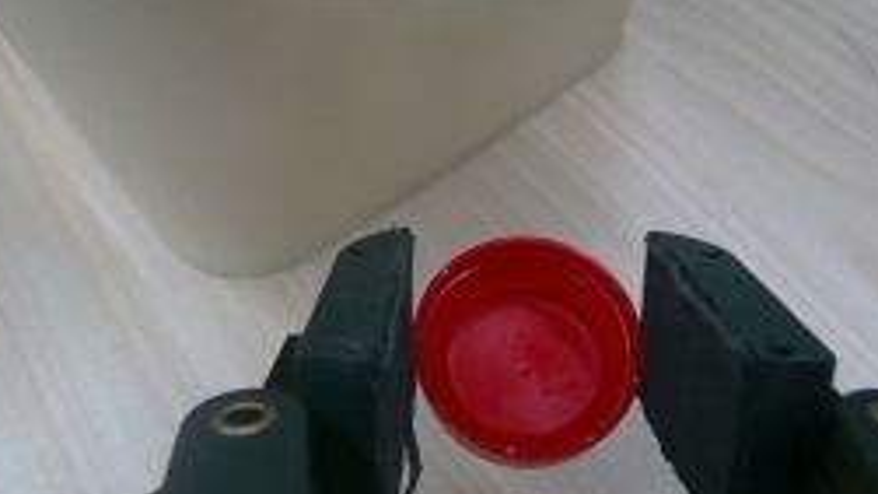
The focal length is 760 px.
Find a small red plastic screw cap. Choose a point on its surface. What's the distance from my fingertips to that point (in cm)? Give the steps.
Where the fingertips would meet: pixel (524, 285), depth ≈ 11.2 cm
Small red plastic screw cap: pixel (529, 369), depth ≈ 9.6 cm
Ahead = object depth - fingertip depth = 9.6 - 11.2 = -1.6 cm
Right of the fingertips ≈ -0.1 cm
Down from the fingertips ≈ 1.0 cm
Total distance = √(ahead² + right² + down²) = √((-1.6)² + (-0.1)² + 1.0²) = 1.9 cm
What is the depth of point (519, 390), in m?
0.10
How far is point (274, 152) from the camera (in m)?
0.14
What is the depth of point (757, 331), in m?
0.08
